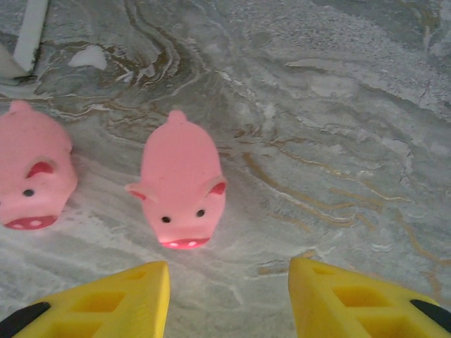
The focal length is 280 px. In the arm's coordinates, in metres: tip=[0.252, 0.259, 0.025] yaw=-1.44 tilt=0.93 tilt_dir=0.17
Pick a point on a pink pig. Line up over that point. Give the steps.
Pink pig: pixel (182, 185)
Going straight down, the gripper lands at: (230, 276)
Gap right in the picture ≈ -0.014 m
Gap up in the picture ≈ 0.026 m
Picture right, in the arm's axes = (cos(yaw), sin(yaw)) = (cos(-1.44), sin(-1.44)) = (0.130, -0.991)
Picture up, in the arm's axes = (-sin(yaw), cos(yaw)) = (0.991, 0.130)
Move = gap right · picture right + gap up · picture up = -0.014 · (0.130, -0.991) + 0.026 · (0.991, 0.130) = (0.024, 0.017) m
New position = tip + move = (0.252, 0.259) + (0.024, 0.017) = (0.276, 0.276) m
Length of the move = √(0.024² + 0.017²) = 0.029 m
Already lined up (within 0.02 m)? 0.029 ≥ 0.02, so no
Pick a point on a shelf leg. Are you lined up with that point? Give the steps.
Shelf leg: pixel (28, 35)
Going straight down, the gripper lands at: (230, 276)
Gap right in the picture ≈ -0.115 m
Gap up in the picture ≈ 0.133 m
Picture right, in the arm's axes = (cos(yaw), sin(yaw)) = (cos(-1.44), sin(-1.44)) = (0.130, -0.991)
Picture up, in the arm's axes = (-sin(yaw), cos(yaw)) = (0.991, 0.130)
Move = gap right · picture right + gap up · picture up = -0.115 · (0.130, -0.991) + 0.133 · (0.991, 0.130) = (0.117, 0.131) m
New position = tip + move = (0.252, 0.259) + (0.117, 0.131) = (0.369, 0.390) m
Length of the move = √(0.117² + 0.131²) = 0.176 m
Lined up (within 0.02 m)? 0.176 ≥ 0.02, so no
